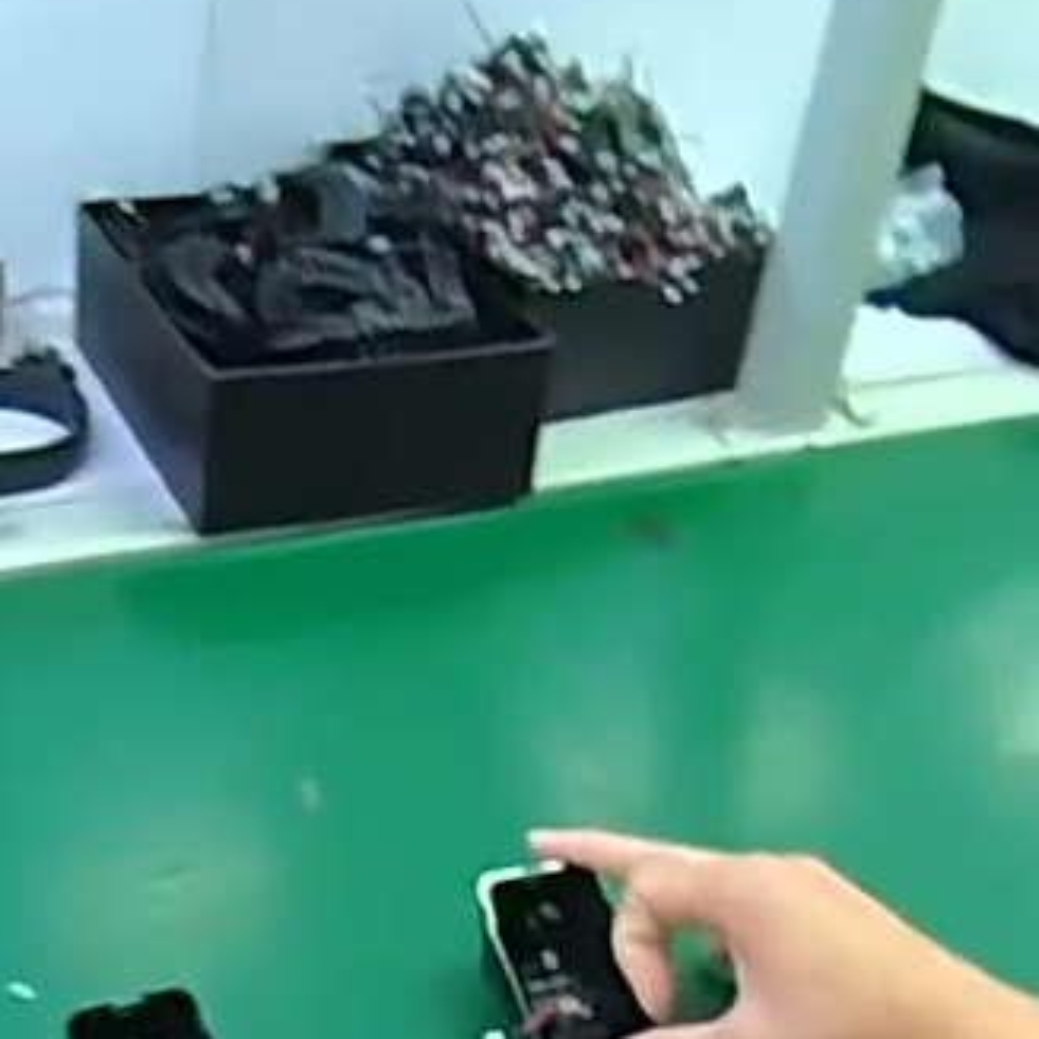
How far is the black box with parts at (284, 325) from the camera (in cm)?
94.6
